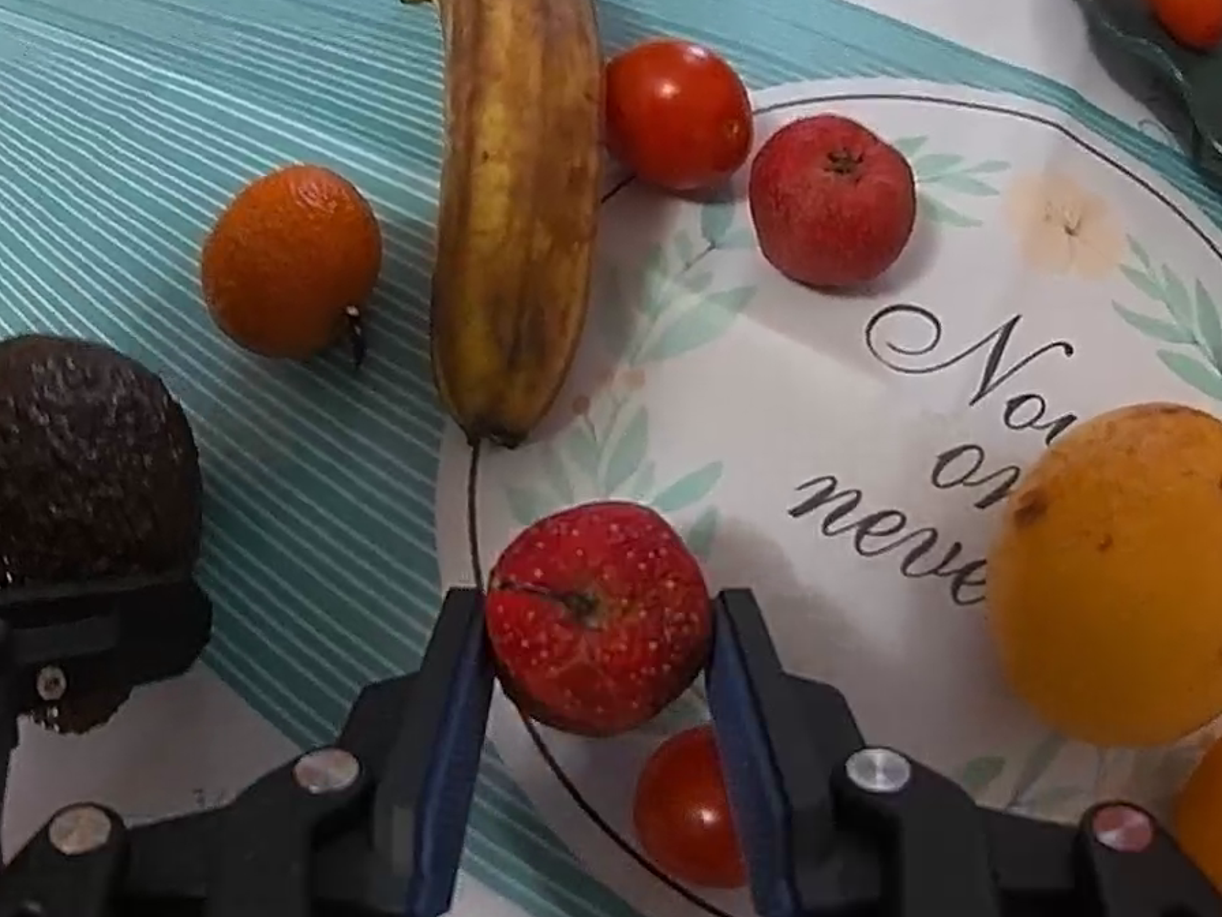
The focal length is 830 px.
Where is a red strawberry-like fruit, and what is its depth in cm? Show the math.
Location: (598, 598)
Edges: (567, 509), (630, 729)
Span in the image = √((630 - 567)² + (729 - 509)²) = 229 px
True span ≈ 3.1 cm
Depth = focal length × true span / span in the image = 830 × 3.1 / 229 = 11.2 cm
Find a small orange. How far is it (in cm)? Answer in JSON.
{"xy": [295, 247], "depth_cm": 15.0}
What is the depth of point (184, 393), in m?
0.177
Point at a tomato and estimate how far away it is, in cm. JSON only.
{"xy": [674, 105], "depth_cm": 16.4}
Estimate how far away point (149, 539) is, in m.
0.123
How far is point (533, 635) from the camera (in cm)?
10.2
